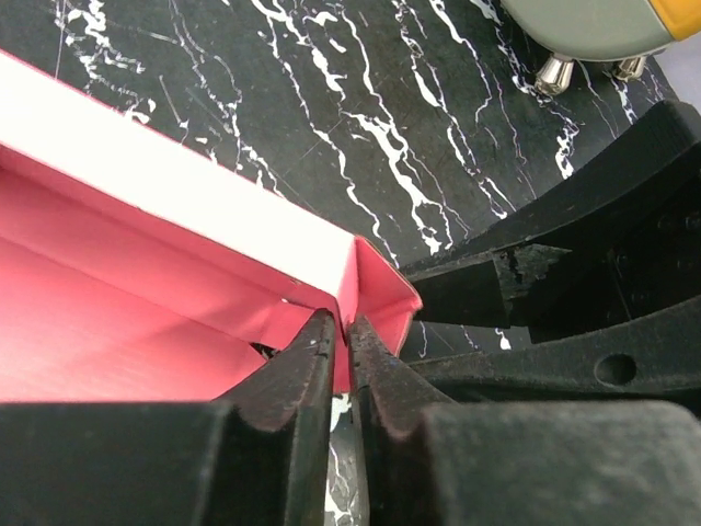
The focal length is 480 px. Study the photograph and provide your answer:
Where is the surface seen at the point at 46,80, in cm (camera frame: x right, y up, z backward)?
(-7.0, 4.2, -10.7)

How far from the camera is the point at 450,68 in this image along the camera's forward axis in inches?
12.93

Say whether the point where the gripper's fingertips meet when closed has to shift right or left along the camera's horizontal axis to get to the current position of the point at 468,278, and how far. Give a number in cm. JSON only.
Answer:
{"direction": "right", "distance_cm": 4.4}

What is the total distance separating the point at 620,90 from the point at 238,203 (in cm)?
44.6

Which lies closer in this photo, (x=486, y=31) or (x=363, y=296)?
(x=363, y=296)

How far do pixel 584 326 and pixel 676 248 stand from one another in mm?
42

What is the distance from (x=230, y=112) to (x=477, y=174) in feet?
0.516

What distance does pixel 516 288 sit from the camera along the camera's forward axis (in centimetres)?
17.2

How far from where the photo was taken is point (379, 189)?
261mm

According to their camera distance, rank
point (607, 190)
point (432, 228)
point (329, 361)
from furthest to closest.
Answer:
point (432, 228), point (607, 190), point (329, 361)

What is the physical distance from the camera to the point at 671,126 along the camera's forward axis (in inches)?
5.13

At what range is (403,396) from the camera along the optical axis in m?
0.083

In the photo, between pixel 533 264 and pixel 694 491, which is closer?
pixel 694 491

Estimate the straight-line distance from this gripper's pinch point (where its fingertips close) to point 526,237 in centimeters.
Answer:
6.5

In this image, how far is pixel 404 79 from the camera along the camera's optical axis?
0.303m

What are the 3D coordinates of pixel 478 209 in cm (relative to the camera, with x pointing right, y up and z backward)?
(7.9, 3.3, -29.2)

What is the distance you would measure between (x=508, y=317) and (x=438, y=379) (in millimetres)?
60

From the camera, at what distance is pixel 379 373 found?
0.096 meters

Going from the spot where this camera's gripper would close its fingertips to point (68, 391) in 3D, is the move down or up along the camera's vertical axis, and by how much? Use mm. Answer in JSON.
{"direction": "down", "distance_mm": 25}

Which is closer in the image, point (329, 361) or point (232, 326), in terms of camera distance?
point (329, 361)

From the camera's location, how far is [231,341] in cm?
19.2

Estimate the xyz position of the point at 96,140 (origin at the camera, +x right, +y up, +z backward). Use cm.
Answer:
(-5.8, 2.8, -10.8)

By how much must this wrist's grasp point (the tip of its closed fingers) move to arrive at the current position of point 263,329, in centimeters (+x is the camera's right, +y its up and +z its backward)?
(-3.1, -0.7, -3.9)

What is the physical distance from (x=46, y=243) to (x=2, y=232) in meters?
0.015

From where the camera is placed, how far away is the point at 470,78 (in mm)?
336

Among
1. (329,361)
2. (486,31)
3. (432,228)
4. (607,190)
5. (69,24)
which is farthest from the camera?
(486,31)

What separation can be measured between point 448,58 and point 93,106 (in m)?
0.277
